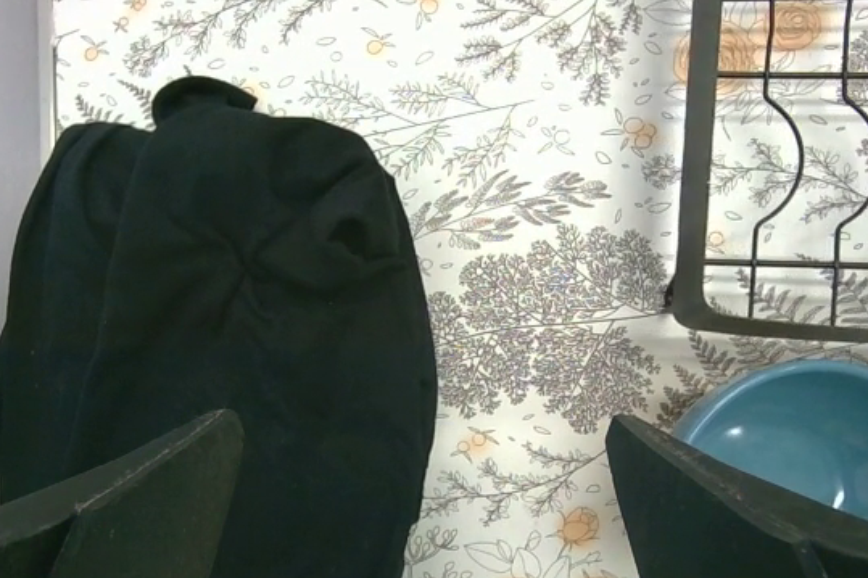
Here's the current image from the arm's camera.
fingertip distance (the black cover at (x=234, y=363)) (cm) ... 21
